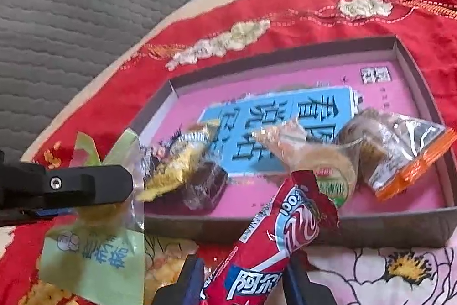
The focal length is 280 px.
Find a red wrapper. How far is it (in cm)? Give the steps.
Location: (267, 259)
Opposite edges: (232, 250), (274, 287)
Size in pixels = sqrt((274 - 232)^2 + (287 - 250)^2) = 56 px
Actual size ≈ 2.3 cm
Distance from the camera = focal length * actual size / size in pixels = 280 * 2.3 / 56 = 11.5 cm
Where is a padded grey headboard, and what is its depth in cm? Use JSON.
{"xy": [75, 7], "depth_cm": 61.5}
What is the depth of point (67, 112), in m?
0.571
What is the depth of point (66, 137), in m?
0.398
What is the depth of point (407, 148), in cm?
13.6
